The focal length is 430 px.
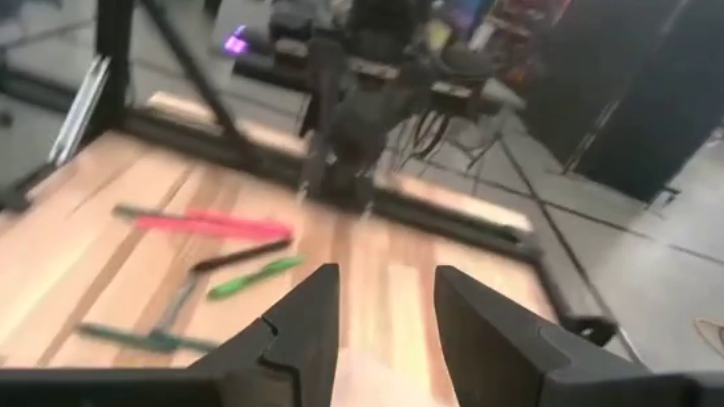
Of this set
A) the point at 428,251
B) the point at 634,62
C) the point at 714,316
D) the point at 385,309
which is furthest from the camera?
the point at 634,62

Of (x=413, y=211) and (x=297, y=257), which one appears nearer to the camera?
(x=297, y=257)

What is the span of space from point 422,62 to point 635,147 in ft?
13.914

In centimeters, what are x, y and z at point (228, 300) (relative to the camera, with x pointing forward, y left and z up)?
(46.2, 14.5, -10.5)

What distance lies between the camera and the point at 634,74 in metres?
3.558

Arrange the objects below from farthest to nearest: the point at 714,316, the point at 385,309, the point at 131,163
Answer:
the point at 714,316 > the point at 131,163 > the point at 385,309

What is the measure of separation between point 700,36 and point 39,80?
13.901 ft

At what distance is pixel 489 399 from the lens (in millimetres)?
75

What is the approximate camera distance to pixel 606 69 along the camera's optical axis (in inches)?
149.55

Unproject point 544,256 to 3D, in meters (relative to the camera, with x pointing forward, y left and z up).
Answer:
(0.767, -0.321, -0.094)

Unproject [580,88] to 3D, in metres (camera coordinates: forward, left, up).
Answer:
(4.028, -2.010, 1.063)

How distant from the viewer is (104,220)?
1.602 ft

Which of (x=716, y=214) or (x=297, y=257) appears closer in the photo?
(x=297, y=257)

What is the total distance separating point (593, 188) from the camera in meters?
4.029

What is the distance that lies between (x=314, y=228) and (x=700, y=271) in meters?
3.877

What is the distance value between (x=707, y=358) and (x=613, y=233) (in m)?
1.151

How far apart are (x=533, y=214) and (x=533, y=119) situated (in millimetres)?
1716

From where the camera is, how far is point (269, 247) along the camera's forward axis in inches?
21.75

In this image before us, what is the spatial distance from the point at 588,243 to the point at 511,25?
2524 mm

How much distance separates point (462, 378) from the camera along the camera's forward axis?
0.087 metres

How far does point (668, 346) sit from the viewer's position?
2.397 meters

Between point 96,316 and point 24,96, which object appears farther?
point 24,96

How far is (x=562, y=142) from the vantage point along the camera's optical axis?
4.142m
